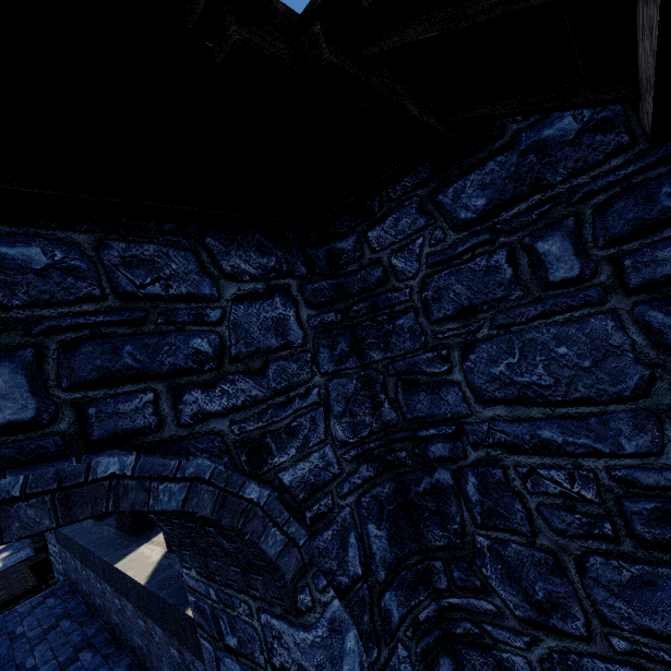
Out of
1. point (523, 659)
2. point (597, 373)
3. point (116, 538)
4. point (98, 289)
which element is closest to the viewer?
point (98, 289)

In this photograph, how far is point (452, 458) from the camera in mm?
3309

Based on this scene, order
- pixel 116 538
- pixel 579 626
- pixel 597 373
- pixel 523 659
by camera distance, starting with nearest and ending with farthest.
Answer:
pixel 597 373 → pixel 579 626 → pixel 523 659 → pixel 116 538

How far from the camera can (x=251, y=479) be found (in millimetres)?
2578

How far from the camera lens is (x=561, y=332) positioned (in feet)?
8.40

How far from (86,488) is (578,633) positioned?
12.3 feet

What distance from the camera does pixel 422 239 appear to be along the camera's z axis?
10.3 feet

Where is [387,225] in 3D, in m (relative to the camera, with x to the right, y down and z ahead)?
(0.51, -1.07, 3.36)

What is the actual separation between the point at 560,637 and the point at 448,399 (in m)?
2.11

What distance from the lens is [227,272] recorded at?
115 inches

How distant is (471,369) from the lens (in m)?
3.04

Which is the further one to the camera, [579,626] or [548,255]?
[579,626]

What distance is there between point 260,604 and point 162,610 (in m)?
2.94

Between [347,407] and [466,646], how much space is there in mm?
2622

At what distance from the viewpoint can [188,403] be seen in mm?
2424

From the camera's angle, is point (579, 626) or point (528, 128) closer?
point (528, 128)

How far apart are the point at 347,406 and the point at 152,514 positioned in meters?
2.29

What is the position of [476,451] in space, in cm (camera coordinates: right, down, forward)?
(127, 104, 314)

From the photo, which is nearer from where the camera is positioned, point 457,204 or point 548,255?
point 548,255

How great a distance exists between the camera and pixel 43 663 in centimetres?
690

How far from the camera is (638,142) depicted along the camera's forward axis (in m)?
2.13

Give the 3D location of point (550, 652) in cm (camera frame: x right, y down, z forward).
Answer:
(184, 271, 300)

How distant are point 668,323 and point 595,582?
2.03 m
